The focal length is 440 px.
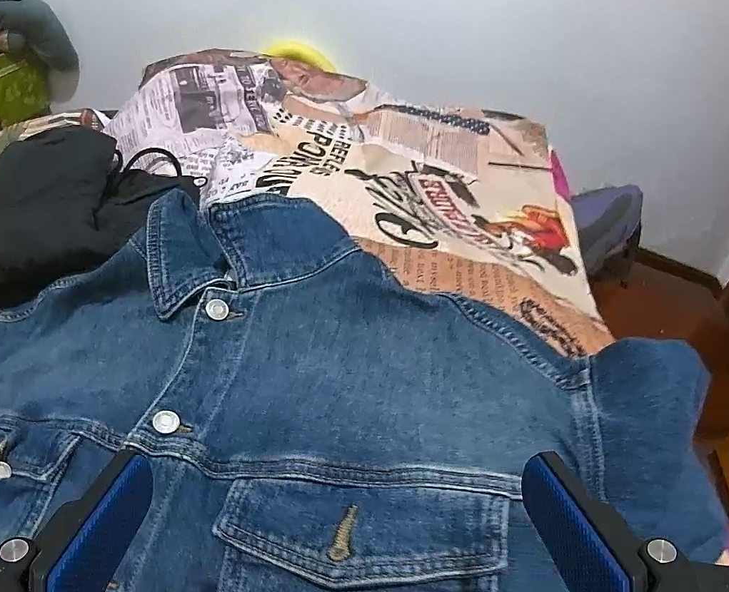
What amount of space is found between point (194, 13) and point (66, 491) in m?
1.51

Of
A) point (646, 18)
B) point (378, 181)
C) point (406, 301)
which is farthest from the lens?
point (646, 18)

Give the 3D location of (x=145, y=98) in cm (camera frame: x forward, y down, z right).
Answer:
(56.1, -30.7, -32.3)

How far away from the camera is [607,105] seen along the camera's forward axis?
1299mm

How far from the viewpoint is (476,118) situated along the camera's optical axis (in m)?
0.72

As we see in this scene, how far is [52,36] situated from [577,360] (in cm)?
175.7

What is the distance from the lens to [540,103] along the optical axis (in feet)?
4.40

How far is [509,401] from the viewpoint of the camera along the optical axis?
0.808ft

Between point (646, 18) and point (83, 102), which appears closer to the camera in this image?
point (646, 18)

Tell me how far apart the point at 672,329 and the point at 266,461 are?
169.6cm

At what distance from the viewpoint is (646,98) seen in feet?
4.10

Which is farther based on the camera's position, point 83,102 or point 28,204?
point 83,102

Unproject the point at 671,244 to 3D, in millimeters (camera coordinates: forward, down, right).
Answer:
(1626, -261, 1384)

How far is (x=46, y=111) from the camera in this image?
1316 millimetres

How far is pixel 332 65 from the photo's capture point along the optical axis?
4.322ft

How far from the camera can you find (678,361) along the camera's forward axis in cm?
22.2

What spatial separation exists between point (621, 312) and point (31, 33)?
2286 millimetres

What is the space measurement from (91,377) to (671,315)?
1.85 m

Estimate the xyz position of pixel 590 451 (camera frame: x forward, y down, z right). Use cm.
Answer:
(20.2, 8.0, 12.2)

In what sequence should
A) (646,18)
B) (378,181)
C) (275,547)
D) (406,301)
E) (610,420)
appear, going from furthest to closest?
(646,18)
(378,181)
(406,301)
(610,420)
(275,547)

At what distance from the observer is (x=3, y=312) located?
0.32m

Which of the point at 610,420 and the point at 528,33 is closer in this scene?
the point at 610,420
